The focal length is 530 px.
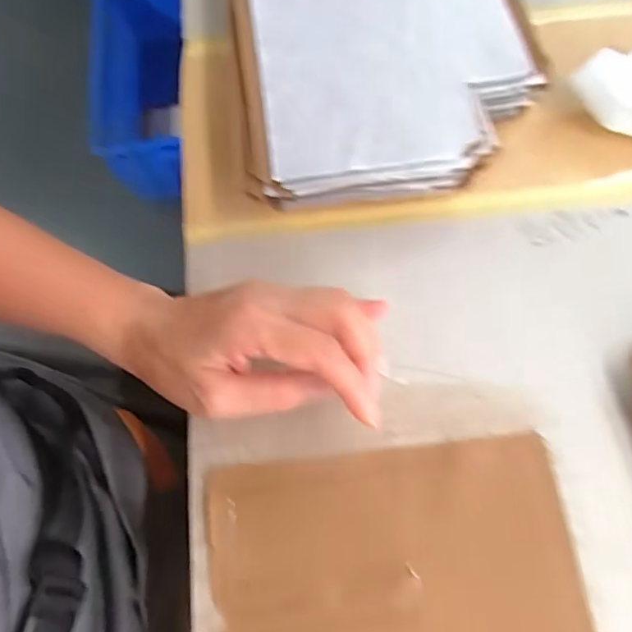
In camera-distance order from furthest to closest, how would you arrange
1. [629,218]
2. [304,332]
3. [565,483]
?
1. [629,218]
2. [565,483]
3. [304,332]

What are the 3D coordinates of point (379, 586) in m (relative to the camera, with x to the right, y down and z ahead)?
(0.034, 0.142, 0.282)

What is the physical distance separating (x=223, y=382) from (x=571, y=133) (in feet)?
0.964

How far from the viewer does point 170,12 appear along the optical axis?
111.7 centimetres

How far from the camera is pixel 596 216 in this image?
339mm

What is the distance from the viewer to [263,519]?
0.965 ft

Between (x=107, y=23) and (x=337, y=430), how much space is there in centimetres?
116.5

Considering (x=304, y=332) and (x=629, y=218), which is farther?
(x=629, y=218)

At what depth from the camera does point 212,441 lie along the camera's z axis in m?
0.310

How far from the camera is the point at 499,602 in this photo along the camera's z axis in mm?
270

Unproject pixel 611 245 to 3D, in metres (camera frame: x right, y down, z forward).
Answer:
(0.192, -0.046, 0.334)

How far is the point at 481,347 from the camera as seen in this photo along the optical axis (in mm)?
324

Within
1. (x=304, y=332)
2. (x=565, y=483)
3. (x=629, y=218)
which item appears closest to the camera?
(x=304, y=332)

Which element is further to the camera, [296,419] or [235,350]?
[296,419]

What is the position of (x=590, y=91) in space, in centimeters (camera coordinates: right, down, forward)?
(18.6, -15.2, 34.7)

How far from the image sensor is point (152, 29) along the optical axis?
111.0cm

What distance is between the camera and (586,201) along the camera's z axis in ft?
1.119

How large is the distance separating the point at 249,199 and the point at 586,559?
295 millimetres

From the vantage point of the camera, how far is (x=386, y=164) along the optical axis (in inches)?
12.52

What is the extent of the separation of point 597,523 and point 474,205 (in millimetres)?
203

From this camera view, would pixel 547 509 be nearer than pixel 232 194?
Yes

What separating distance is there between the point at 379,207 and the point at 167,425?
0.238 m

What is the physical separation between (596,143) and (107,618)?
1.431 feet
